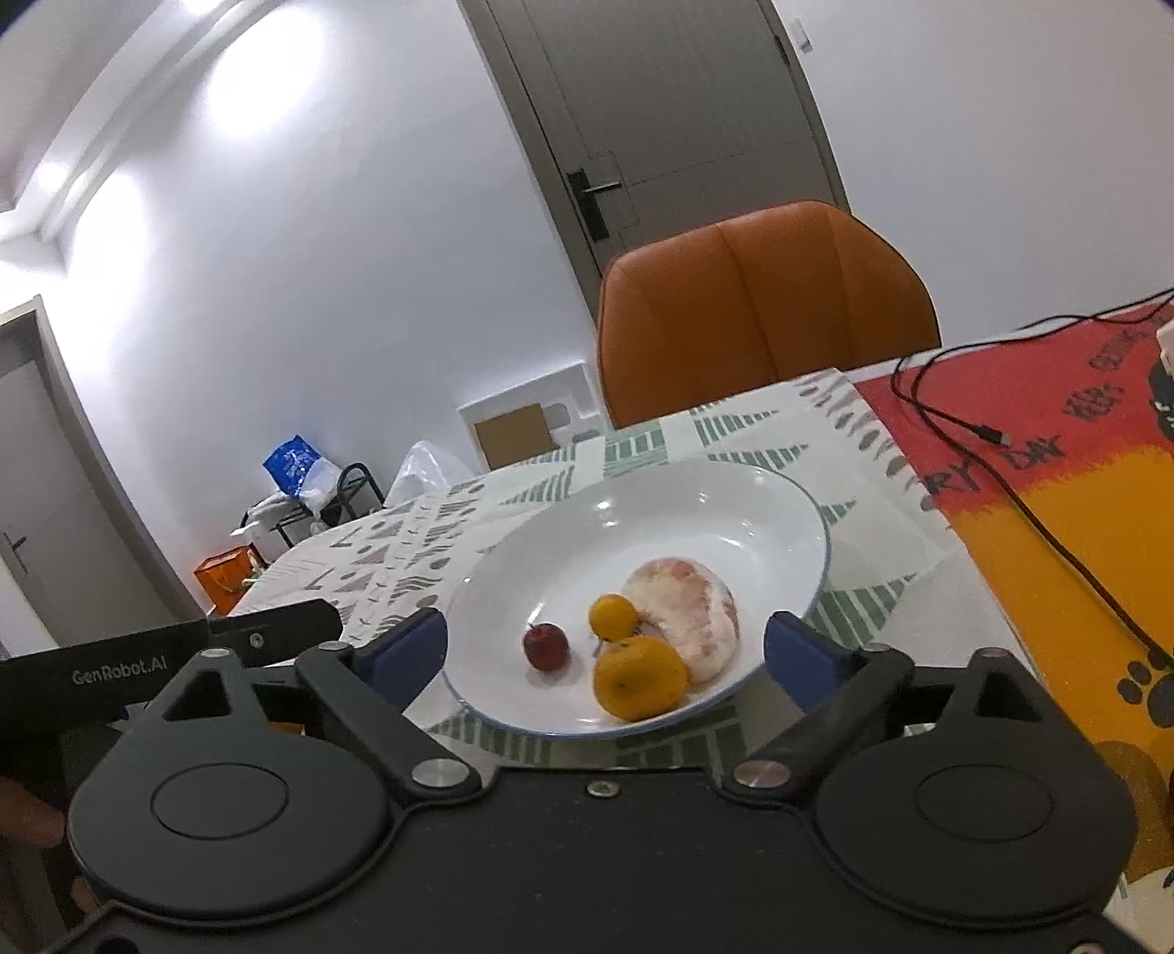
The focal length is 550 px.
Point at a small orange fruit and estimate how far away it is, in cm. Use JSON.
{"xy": [642, 677], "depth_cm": 21.2}
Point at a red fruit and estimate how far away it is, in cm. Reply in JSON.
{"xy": [544, 643], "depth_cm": 27.2}
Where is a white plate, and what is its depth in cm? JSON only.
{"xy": [743, 521], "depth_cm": 30.2}
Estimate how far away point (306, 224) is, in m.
1.548
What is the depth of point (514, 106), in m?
1.365
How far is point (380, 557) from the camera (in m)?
0.492
